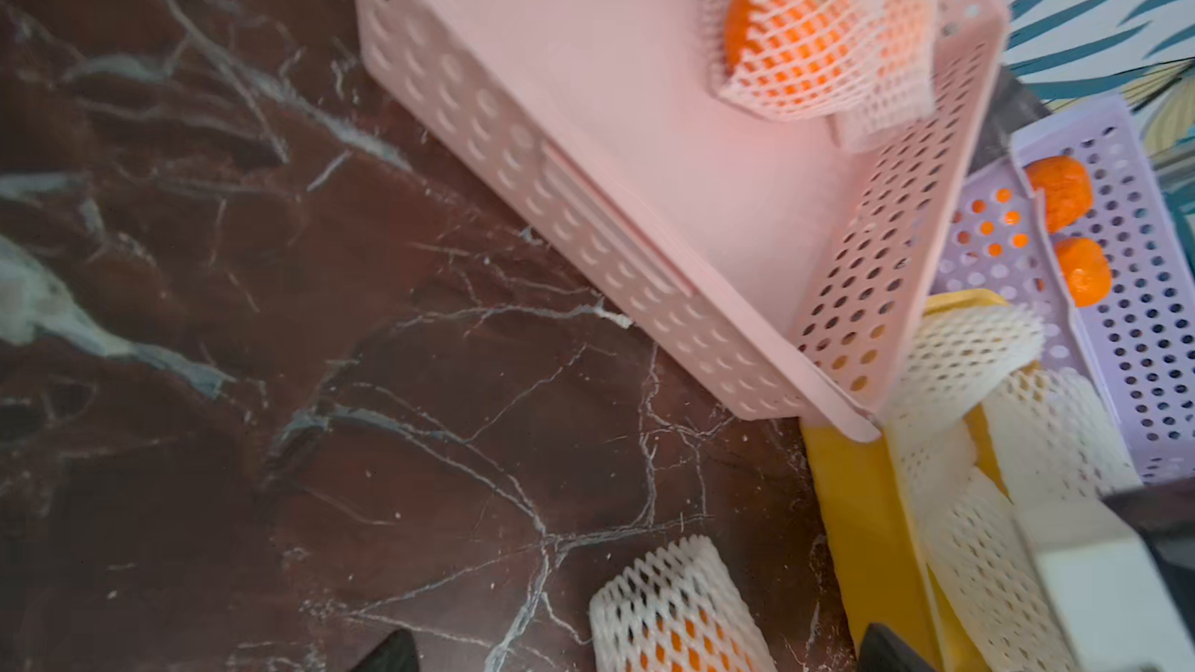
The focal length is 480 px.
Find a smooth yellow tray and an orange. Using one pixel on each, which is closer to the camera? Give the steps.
Smooth yellow tray: at (887, 582), depth ≈ 23.6 cm
Orange: at (1081, 257), depth ≈ 42.4 cm
Comparison: 23.6 < 42.4
Answer: smooth yellow tray
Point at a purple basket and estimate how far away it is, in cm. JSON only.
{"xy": [1147, 349], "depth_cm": 45.8}
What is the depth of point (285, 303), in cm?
17.5
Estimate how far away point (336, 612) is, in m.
0.168
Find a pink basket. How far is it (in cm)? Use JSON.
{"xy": [759, 243], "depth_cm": 29.1}
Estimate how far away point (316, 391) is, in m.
0.175
